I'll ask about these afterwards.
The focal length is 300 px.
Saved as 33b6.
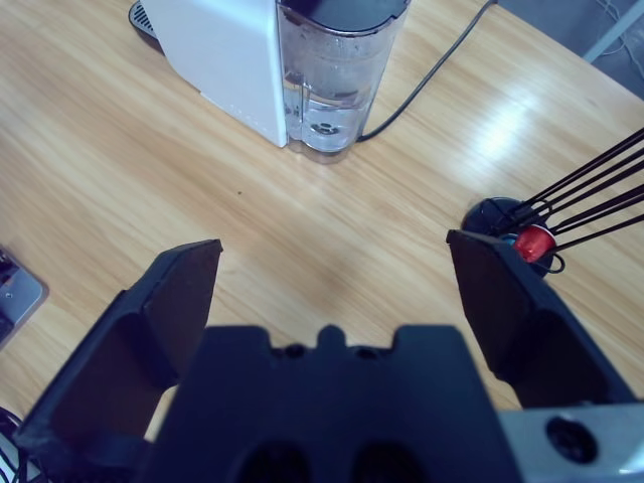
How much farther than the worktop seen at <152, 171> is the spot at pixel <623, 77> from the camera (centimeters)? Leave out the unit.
121.6

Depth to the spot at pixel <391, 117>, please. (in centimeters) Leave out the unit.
38.1

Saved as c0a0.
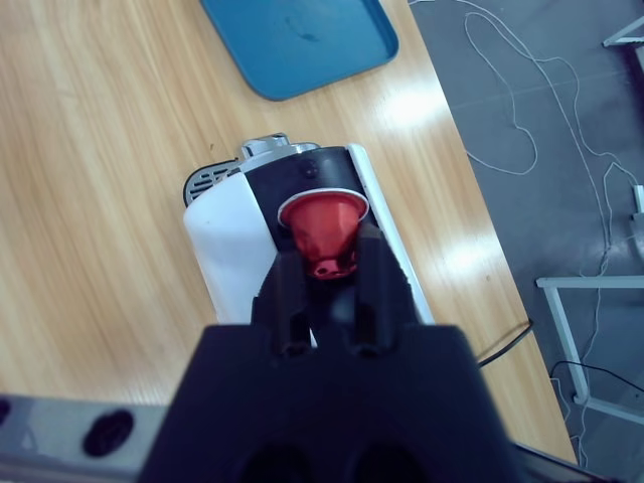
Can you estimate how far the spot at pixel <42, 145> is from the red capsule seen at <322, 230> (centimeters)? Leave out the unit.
31.8

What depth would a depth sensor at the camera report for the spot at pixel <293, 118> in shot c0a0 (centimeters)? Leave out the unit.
36.3

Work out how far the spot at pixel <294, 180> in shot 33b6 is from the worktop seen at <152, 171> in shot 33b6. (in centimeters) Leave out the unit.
15.9

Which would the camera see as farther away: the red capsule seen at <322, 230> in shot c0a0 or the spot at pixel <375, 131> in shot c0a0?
spot at pixel <375, 131> in shot c0a0

